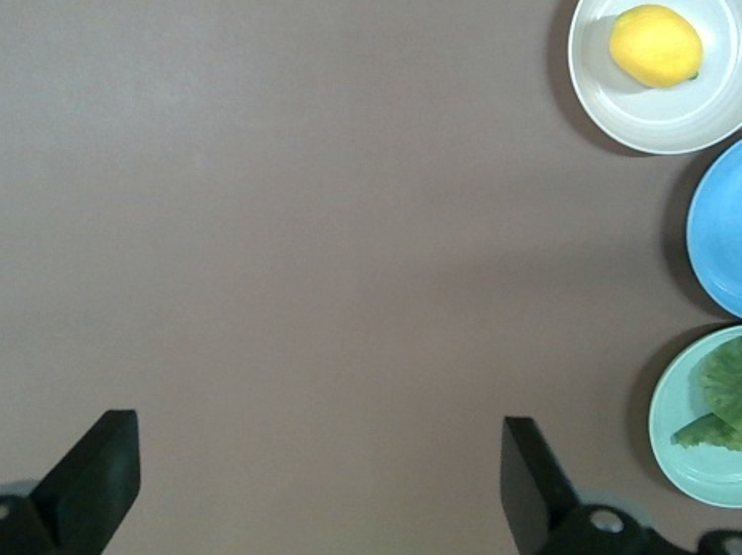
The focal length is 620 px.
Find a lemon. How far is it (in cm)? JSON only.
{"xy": [653, 43], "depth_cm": 51.8}
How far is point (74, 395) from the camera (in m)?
0.63
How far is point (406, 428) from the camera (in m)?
0.64
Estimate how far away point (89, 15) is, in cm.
56.9
